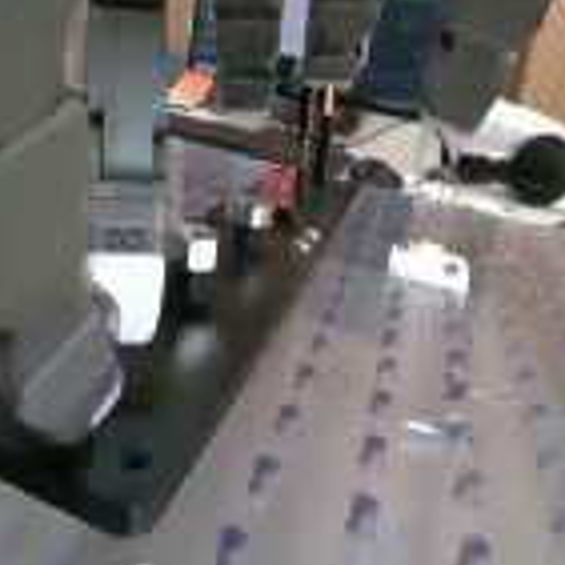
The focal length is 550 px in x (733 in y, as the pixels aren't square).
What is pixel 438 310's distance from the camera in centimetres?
25.8

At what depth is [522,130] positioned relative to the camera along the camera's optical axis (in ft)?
3.674

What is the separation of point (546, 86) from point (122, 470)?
105.29 inches

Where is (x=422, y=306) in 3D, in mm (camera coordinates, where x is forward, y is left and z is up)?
(259, -63, -8)

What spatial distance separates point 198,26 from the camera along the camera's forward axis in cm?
123.8

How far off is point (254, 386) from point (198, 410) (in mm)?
34

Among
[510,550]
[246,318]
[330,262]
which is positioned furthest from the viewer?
[330,262]

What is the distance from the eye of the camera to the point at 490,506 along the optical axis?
14.3 cm

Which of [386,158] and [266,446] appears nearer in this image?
[266,446]

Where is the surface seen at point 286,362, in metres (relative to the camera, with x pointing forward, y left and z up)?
(0.188, -0.001, -0.020)

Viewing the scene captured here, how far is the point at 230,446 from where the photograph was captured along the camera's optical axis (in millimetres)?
142

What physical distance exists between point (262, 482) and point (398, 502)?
0.034m

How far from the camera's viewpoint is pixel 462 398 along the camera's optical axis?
19.0cm

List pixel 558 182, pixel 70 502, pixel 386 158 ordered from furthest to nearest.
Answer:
pixel 386 158
pixel 558 182
pixel 70 502

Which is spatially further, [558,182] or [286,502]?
[558,182]

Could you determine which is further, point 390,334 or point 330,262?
point 330,262

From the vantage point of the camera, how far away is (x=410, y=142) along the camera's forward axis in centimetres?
123.0

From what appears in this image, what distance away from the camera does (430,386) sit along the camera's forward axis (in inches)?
7.62

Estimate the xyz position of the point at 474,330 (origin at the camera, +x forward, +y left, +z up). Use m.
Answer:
(0.246, -0.082, -0.016)

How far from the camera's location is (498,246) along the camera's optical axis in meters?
0.390

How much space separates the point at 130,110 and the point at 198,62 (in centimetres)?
115.6

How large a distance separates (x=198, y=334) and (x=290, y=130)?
114.2 centimetres

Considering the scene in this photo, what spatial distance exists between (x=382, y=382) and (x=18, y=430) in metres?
0.117
